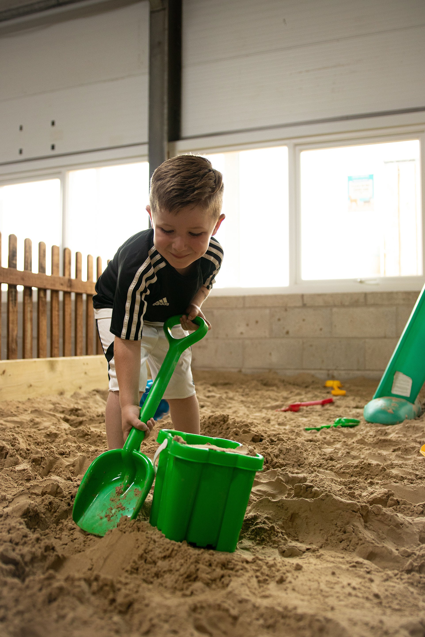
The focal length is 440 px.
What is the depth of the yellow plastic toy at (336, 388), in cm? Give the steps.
Edge pixels: (329, 379), (344, 395)
Physical span ≈ 18.4 cm
Span in pixels = √((344 − 329)² + (395 − 379)²) = 22 px
Depth = focal length × physical span / span in pixels = 440 × 18.4 / 22 = 368.0 cm
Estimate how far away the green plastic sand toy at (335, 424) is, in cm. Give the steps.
Edge pixels: (304, 428), (360, 421)
Physical span ≈ 32.4 cm
Span in pixels = √((360 − 304)² + (428 − 421)²) = 56 px
Depth = focal length × physical span / span in pixels = 440 × 32.4 / 56 = 254.6 cm
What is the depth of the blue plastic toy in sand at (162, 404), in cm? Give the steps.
Edge pixels: (147, 381), (168, 411)
Physical span ≈ 22.1 cm
Span in pixels = √((168 − 147)² + (411 − 381)²) = 37 px
Depth = focal length × physical span / span in pixels = 440 × 22.1 / 37 = 262.8 cm
